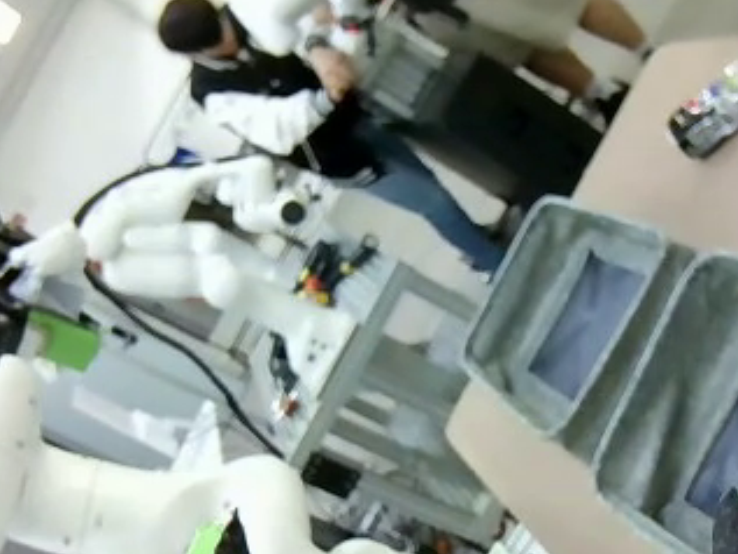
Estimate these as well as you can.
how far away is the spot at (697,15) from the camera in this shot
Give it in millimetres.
2886
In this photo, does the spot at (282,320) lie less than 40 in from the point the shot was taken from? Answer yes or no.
No.
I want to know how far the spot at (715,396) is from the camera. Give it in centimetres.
65.6
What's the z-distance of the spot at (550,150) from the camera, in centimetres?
251.7
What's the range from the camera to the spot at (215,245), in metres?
2.147
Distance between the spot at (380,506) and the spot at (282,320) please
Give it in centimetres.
59.4
